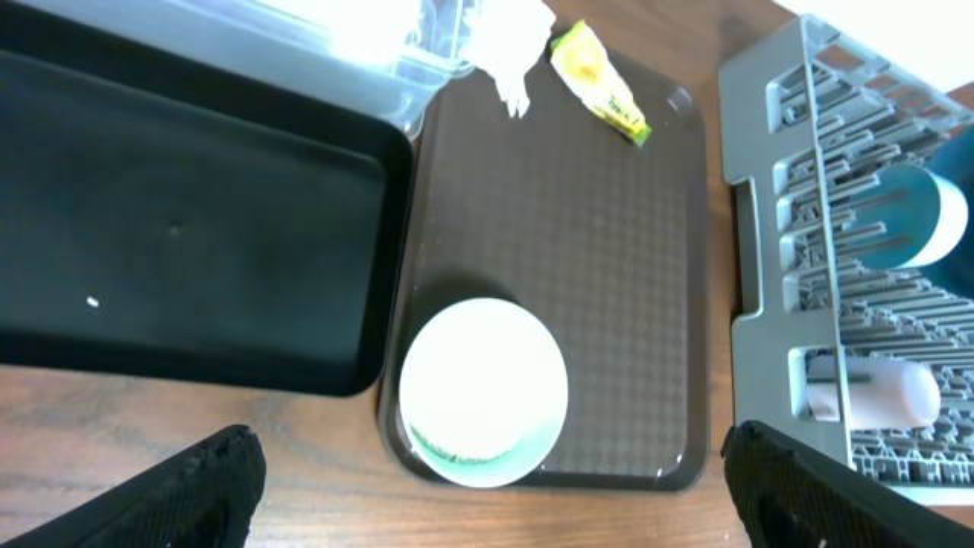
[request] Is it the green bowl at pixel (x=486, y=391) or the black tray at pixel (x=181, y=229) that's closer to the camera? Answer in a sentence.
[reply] Comparing the green bowl at pixel (x=486, y=391) with the black tray at pixel (x=181, y=229), the nearer to the camera is the black tray.
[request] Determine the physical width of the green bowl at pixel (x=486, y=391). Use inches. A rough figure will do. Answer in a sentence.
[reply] In reality, the green bowl at pixel (x=486, y=391) is 5 in wide.
